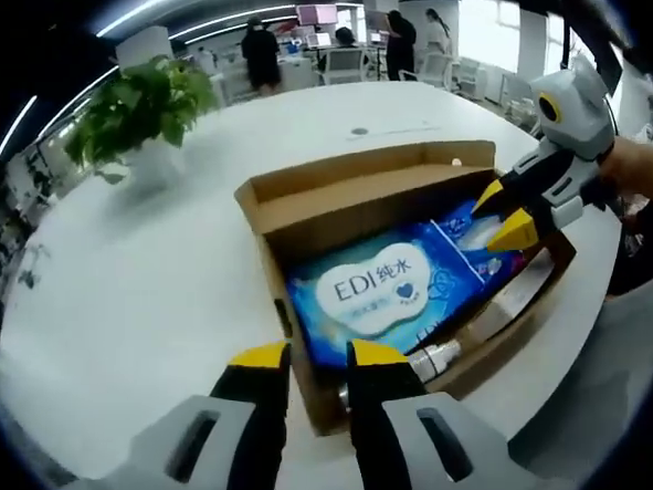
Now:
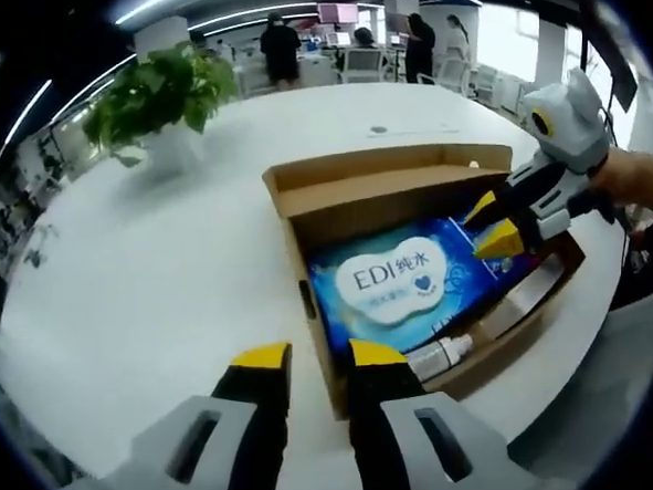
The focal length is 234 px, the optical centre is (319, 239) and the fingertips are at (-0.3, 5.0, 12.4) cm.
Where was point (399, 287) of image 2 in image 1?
[380, 296]
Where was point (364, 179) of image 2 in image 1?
[343, 186]
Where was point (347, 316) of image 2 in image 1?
[329, 329]
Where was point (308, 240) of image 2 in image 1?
[286, 254]
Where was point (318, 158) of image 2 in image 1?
[297, 167]
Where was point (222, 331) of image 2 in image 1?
[206, 345]
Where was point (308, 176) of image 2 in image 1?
[287, 186]
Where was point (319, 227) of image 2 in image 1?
[297, 239]
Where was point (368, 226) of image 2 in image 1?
[347, 234]
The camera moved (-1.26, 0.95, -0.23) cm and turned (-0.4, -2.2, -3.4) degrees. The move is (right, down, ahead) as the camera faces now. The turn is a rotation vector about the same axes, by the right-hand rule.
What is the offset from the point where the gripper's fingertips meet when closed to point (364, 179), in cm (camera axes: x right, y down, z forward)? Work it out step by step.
Same point in image 1: (343, 186)
Lens distortion: small
With the camera's turn undone = (343, 186) rotated by (0.4, 2.2, 3.4) degrees = (355, 186)
Shift in x = 355 − 364 = -9 px, too small to triangulate
Depth ≈ 31.2 cm
Right of the camera ≈ 6.2 cm
Down from the camera ≈ -8.2 cm
Offset = (right, down, depth) − fingertips = (6.2, -8.2, 31.2) − (-0.3, 5.0, 12.4) = (6.5, -13.2, 18.8) cm
Is that point where the fingertips would close? no
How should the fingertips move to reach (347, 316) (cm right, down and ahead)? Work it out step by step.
Same point in image 1: (329, 329)
Lens distortion: too large to triangulate
Depth ≈ 18.7 cm
Right of the camera ≈ 2.4 cm
Down from the camera ≈ 6.5 cm
Offset = (right, down, depth) − fingertips = (2.4, 6.5, 18.7) − (-0.3, 5.0, 12.4) = (2.7, 1.5, 6.3) cm
Is that point where the fingertips would close? no
